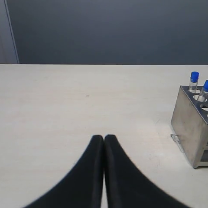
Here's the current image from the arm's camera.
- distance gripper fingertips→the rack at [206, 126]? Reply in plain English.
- The rack at [206, 126] lies roughly 9.5 in from the fingertips.
